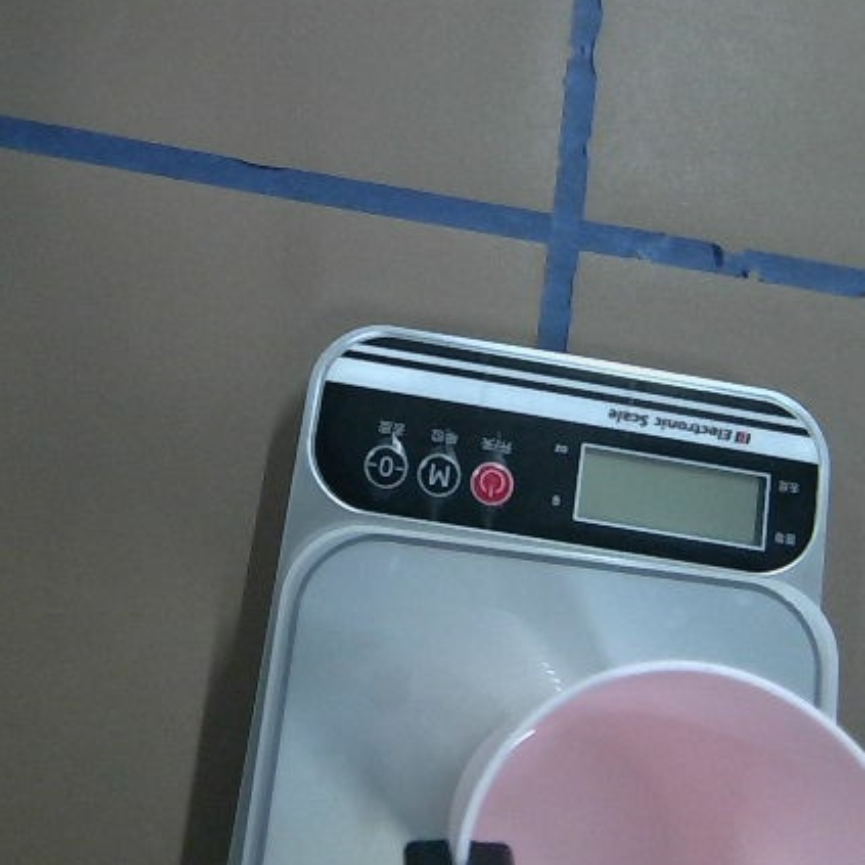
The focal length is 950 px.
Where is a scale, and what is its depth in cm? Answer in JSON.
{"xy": [520, 524], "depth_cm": 25.9}
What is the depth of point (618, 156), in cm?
30.0
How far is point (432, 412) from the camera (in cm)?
26.1
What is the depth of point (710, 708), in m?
0.208
